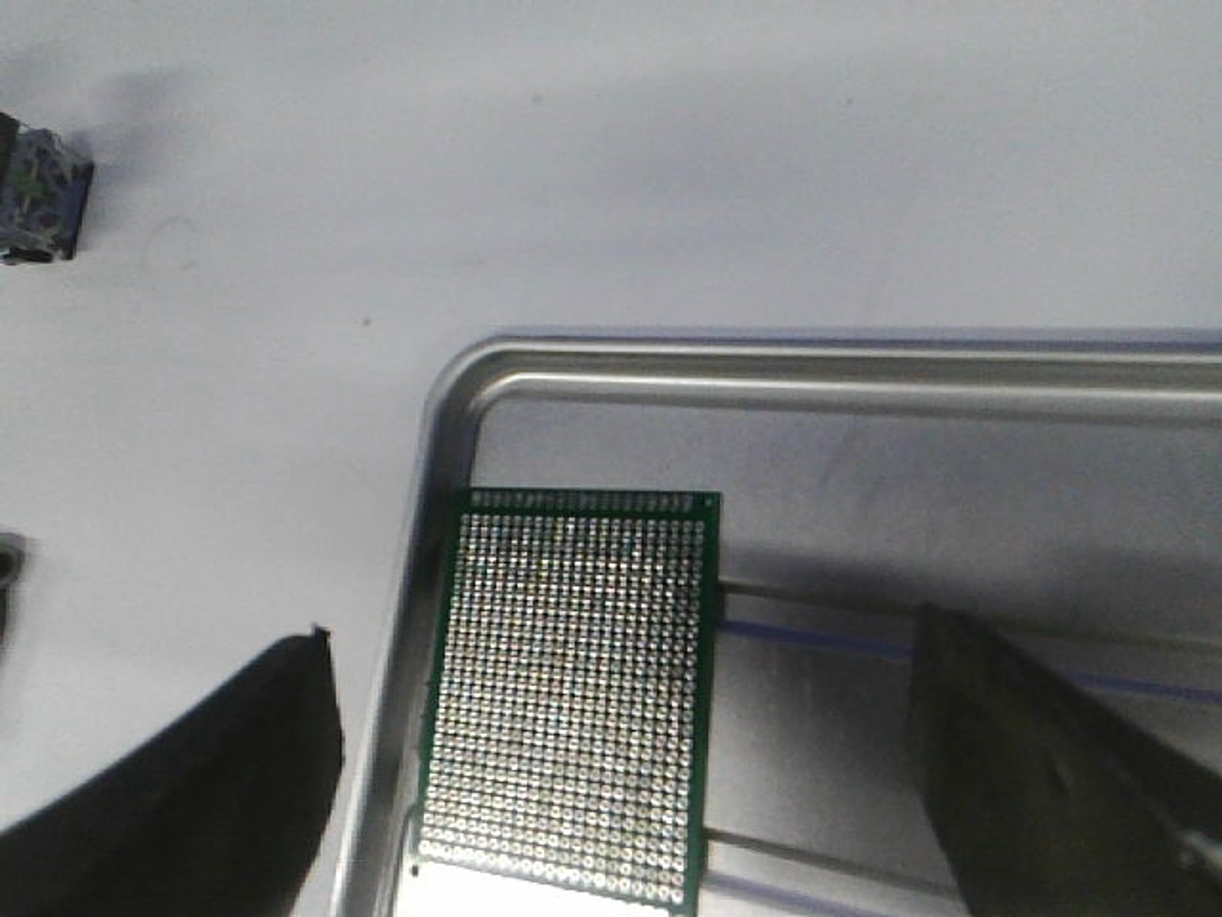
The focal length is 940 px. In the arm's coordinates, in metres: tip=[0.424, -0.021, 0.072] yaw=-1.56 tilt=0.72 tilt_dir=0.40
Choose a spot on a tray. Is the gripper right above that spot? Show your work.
Tray: at (1033, 488)
Spot straight below the gripper: (742, 704)
Gap right in the picture ≈ 0.054 m
Gap up in the picture ≈ 0.035 m
Picture right, in the arm's axes = (cos(yaw), sin(yaw)) = (cos(-1.56), sin(-1.56)) = (0.011, -1.000)
Picture up, in the arm's axes = (-sin(yaw), cos(yaw)) = (1.000, 0.011)
Move = gap right · picture right + gap up · picture up = 0.054 · (0.011, -1.000) + 0.035 · (1.000, 0.011) = (0.036, -0.054) m
Target = tip + move = (0.424, -0.021) + (0.036, -0.054) = (0.460, -0.075) m
Distance to move = √(0.036² + (-0.054)²) = 0.065 m
Lined up (within 0.02 m)? 0.065 ≥ 0.02, so no
